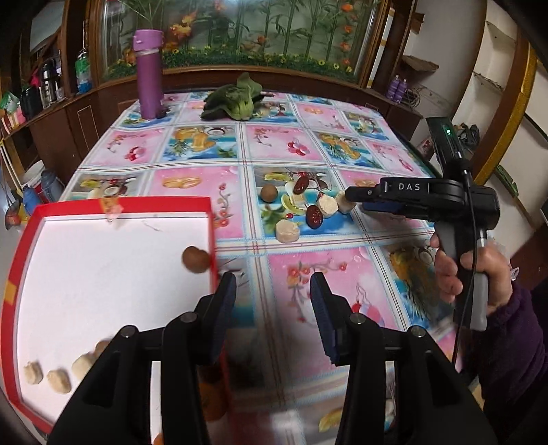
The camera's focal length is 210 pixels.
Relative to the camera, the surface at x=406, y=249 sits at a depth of 10 inches.
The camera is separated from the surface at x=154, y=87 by 13 inches.
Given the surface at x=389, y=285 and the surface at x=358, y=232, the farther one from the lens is the surface at x=358, y=232.
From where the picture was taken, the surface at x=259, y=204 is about 10 inches away.
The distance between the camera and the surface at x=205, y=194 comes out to 10 inches.
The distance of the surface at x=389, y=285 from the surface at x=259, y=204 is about 7 inches.
